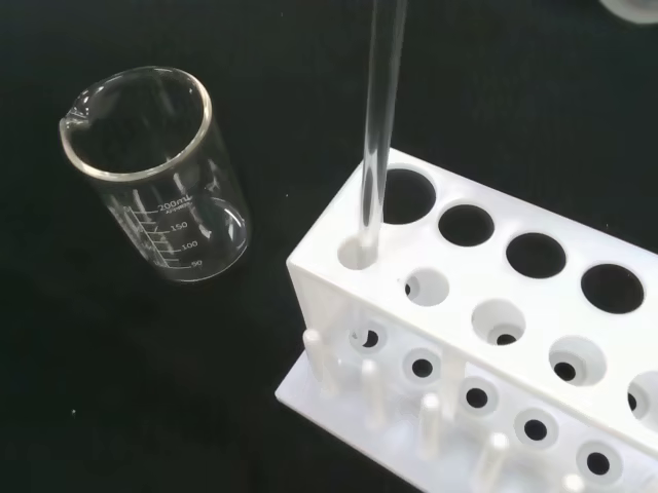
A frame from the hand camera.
Range to the surface at <573, 54>?
(A) 41.7 cm
(B) 91.1 cm
Answer: A
Range to the surface at <466, 96>?
(A) 70.0 cm
(B) 120.5 cm
(C) 23.7 cm
(D) 40.7 cm
Answer: D
Range to the surface at <406, 272>?
(A) 49.5 cm
(B) 211.3 cm
(C) 24.0 cm
(D) 102.3 cm
Answer: C
Range to the surface at <224, 119>?
(A) 41.7 cm
(B) 19.0 cm
(C) 8.7 cm
Answer: A
Range to the surface at <356, 73>?
(A) 42.8 cm
(B) 83.0 cm
Answer: A
Range to the surface at <337, 412>?
(A) 21.2 cm
(B) 15.1 cm
(C) 10.7 cm
(D) 30.0 cm
Answer: D
